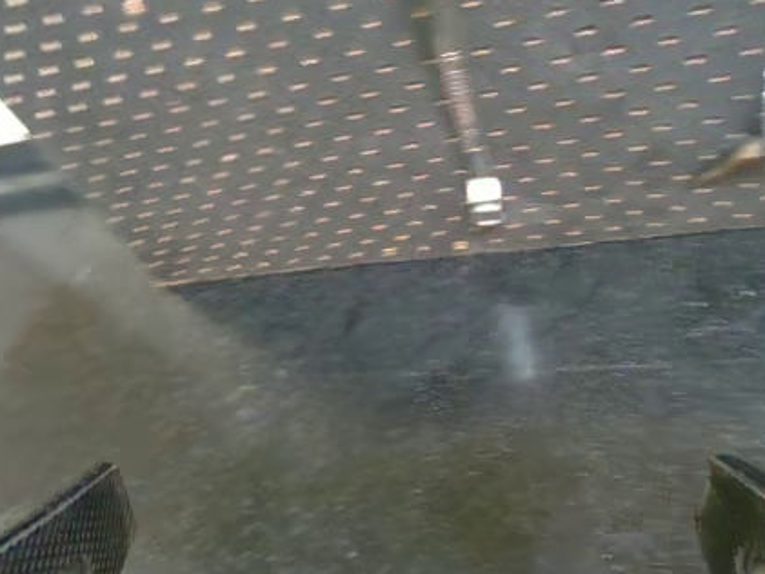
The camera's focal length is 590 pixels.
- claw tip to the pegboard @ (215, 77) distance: 0.298 metres
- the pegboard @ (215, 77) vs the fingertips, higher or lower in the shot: higher
